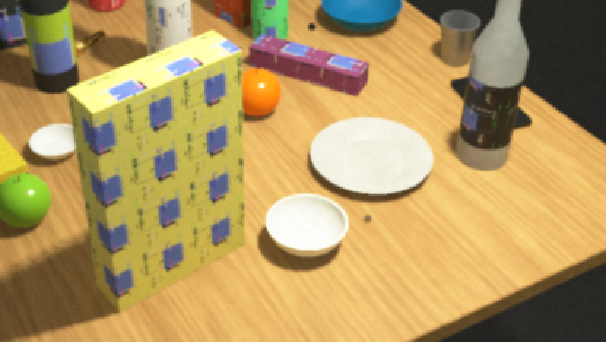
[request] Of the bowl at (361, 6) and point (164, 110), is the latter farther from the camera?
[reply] no
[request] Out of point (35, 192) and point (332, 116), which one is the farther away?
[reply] point (332, 116)
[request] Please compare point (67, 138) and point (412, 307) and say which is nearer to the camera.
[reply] point (412, 307)
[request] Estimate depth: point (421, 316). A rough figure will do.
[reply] around 1.2 m
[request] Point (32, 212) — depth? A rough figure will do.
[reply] around 1.2 m
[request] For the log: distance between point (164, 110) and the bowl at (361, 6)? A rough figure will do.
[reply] around 0.8 m
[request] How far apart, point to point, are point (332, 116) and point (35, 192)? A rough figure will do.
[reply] around 0.5 m
